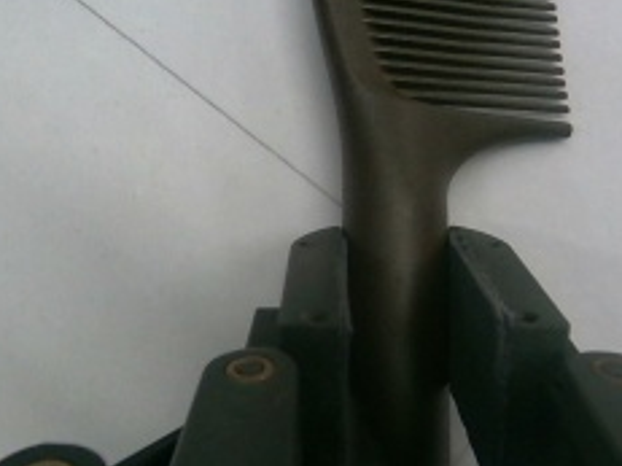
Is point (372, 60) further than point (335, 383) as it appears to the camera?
Yes

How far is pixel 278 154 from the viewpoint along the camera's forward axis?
0.118 meters

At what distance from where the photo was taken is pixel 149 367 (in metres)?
0.114

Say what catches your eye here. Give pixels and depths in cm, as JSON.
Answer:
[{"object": "comb", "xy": [405, 171], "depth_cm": 9.0}]

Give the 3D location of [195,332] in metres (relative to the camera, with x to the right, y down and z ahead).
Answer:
(-0.022, 0.019, 0.114)

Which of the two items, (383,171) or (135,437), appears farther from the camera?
(135,437)

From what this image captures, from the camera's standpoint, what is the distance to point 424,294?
87mm

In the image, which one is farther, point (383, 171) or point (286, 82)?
point (286, 82)

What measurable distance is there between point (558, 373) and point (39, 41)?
11.8 centimetres

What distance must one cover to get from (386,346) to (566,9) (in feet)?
0.254

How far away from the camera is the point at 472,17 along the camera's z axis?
3.83 inches

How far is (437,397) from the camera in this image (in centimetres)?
8.6

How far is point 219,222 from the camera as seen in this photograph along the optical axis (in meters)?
0.117

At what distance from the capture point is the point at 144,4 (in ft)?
0.407

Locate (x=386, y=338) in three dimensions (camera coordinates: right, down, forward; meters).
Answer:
(0.011, 0.016, 0.086)

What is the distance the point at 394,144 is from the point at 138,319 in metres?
0.061

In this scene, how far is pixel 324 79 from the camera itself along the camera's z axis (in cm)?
11.9

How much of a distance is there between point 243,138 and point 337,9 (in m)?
0.034
